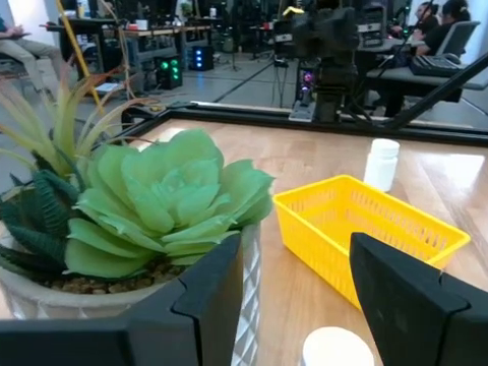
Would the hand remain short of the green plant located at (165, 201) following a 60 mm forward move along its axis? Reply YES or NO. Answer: NO
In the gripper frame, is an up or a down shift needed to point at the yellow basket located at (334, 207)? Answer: down
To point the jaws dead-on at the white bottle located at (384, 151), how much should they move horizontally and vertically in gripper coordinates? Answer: right by 166 mm and down by 61 mm
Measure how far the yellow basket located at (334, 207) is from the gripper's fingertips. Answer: 293 mm
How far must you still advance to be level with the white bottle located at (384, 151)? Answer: 375 mm
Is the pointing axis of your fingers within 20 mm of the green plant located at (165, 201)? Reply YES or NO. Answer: NO
